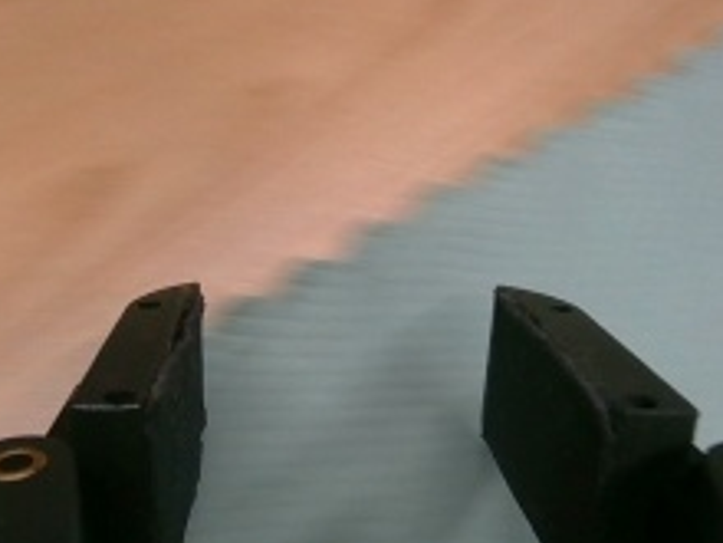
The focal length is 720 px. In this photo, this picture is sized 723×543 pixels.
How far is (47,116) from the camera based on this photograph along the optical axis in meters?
0.132

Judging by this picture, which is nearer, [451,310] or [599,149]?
[451,310]

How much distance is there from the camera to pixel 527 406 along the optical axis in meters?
0.087

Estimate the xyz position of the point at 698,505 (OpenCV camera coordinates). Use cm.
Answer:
(3.1, 2.2, 6.9)

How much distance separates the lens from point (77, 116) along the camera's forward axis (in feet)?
0.435

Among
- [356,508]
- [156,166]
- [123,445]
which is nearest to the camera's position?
[123,445]

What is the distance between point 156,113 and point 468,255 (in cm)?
6.5

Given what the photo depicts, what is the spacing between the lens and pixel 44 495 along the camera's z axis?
0.060 metres

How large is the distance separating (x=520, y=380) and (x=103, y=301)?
68mm

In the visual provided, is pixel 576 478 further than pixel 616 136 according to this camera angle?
No

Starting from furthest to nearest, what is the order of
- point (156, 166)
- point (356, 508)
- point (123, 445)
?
point (156, 166) → point (356, 508) → point (123, 445)

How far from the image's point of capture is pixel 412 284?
0.126 meters

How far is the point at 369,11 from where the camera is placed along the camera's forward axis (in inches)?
6.19

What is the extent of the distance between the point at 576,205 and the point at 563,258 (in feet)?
0.040

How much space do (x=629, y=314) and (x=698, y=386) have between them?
0.63 inches

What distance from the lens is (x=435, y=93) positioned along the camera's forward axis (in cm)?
14.8

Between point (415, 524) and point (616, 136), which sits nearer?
point (415, 524)

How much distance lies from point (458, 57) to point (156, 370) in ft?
0.348

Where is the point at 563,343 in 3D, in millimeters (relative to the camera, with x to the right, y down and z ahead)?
(23, 8, 84)

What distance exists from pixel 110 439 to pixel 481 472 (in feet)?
0.210

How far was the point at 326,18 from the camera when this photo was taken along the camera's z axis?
0.506ft

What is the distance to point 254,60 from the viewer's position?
0.478ft

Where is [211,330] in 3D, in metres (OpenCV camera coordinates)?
(-0.025, 0.010, 0.116)
